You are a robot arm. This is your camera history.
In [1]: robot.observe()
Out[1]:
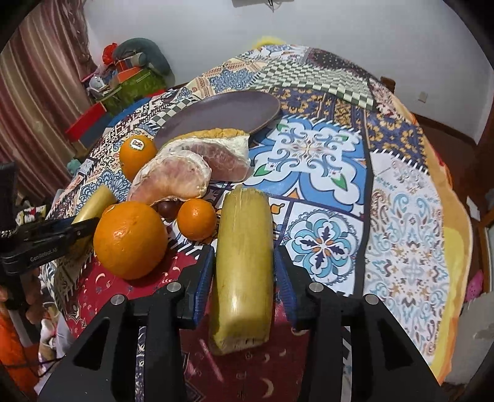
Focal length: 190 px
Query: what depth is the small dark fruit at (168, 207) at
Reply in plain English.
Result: The distance between the lens and the small dark fruit at (168, 207) is 17.0 cm.
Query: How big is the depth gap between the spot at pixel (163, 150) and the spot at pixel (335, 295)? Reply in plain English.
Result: The front-to-back separation from the spot at pixel (335, 295) back to the spot at pixel (163, 150) is 11.1 cm.
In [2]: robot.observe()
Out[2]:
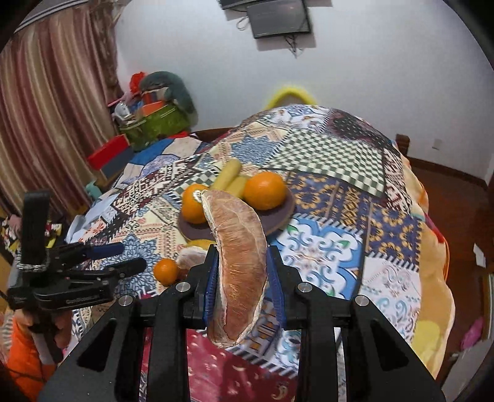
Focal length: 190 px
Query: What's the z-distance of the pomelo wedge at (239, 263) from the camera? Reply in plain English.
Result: The distance between the lens and the pomelo wedge at (239, 263) is 10.7 cm.
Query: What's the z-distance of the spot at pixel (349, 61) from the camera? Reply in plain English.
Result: The camera is separated from the spot at pixel (349, 61) by 83.3 cm.
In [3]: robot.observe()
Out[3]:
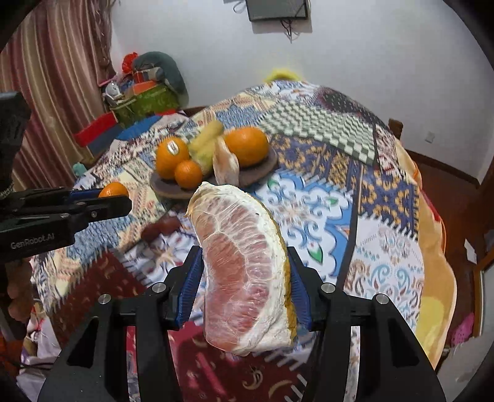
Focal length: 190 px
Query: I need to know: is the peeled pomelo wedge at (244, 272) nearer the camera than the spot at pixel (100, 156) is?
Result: yes
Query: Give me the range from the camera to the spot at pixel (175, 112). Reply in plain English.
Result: The spot at pixel (175, 112) is at a depth of 96.9 cm.
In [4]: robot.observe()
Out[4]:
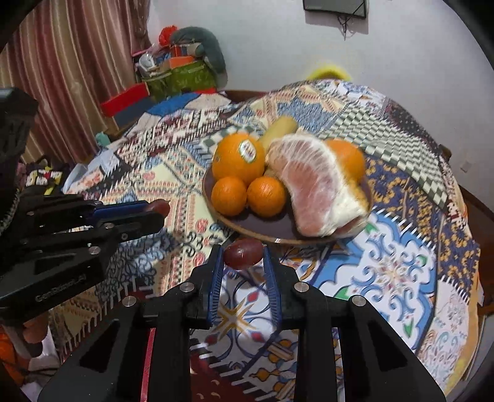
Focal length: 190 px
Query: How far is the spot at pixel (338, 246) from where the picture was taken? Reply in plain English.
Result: Looking through the camera, the spot at pixel (338, 246) is about 14.9 cm away.
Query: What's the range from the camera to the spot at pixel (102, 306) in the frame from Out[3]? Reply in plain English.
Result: The image puts the spot at pixel (102, 306) in the frame from Out[3] at a depth of 5.6 cm.
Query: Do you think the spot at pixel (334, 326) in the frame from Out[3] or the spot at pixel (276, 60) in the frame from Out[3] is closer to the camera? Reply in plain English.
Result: Of the spot at pixel (276, 60) in the frame from Out[3] and the spot at pixel (334, 326) in the frame from Out[3], the one nearer the lens is the spot at pixel (334, 326) in the frame from Out[3].
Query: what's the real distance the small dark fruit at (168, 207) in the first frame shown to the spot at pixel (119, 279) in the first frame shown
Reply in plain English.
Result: The 3D distance between the small dark fruit at (168, 207) in the first frame shown and the spot at pixel (119, 279) in the first frame shown comes to 8.4 cm.
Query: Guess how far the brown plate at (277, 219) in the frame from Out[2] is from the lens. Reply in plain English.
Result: The image puts the brown plate at (277, 219) in the frame from Out[2] at a depth of 26.4 cm.
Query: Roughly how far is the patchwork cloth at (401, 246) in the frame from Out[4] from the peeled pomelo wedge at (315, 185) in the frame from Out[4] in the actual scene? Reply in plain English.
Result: The distance separating the patchwork cloth at (401, 246) in the frame from Out[4] and the peeled pomelo wedge at (315, 185) in the frame from Out[4] is roughly 11.7 cm.
